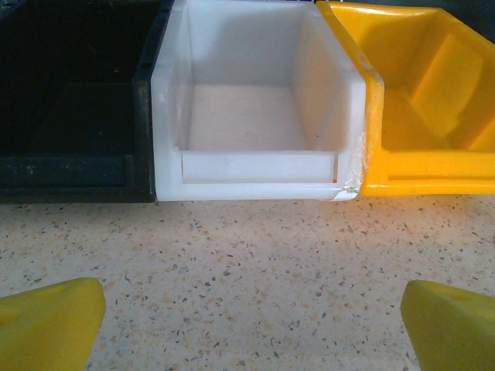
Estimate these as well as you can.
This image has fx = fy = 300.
1. In gripper-forward terms, how far away is the black bin near (78, 58) from the tips?
A. 0.05 m B. 0.52 m C. 0.11 m D. 0.24 m
D
2. In gripper-forward terms, how far away is the yellow-orange bin near (447, 103) from the tips?
A. 0.06 m B. 0.19 m C. 0.11 m D. 0.36 m
B
3. In gripper-forward terms, how far away is the white bin near (258, 92) from the tips?
A. 0.25 m B. 0.50 m
A
4. Shift needed to aim at the black bin near (78, 58), excluding any forward motion?
A. 0.17 m to the right / 0.05 m up B. 0.17 m to the right / 0.05 m down C. 0.17 m to the left / 0.05 m up D. 0.17 m to the left / 0.05 m down
C
5. how do i move the hand so it points straight at the white bin near (258, 92), left/right and up/down
A rough figure will do.
0.01 m to the right / 0.02 m up
